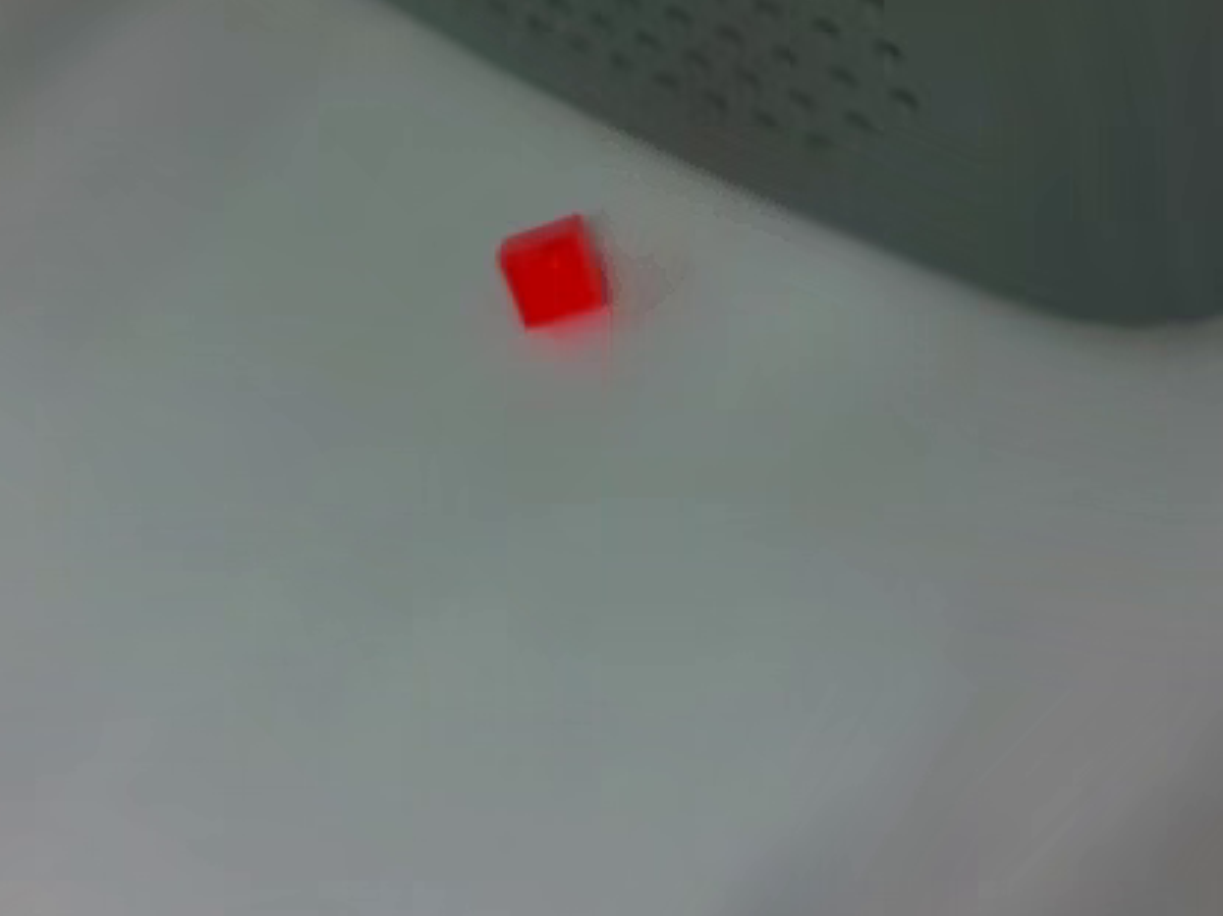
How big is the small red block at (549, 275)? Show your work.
True size ≈ 1.7 cm
Opposite edges: (511, 288), (601, 258)
Apparent size = √((601 - 511)² + (288 - 258)²) = 95 px
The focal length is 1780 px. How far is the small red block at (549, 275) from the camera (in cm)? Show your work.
Distance from the camera = focal length · true size / apparent size = 1780 · 1.7 / 95 = 31.9 cm
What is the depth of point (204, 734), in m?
0.322
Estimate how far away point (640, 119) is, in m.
0.318
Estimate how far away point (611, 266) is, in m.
0.330
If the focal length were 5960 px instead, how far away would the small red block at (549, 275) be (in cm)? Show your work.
Distance from the camera = focal length · true size / apparent size = 5960 · 1.7 / 95 = 106.7 cm
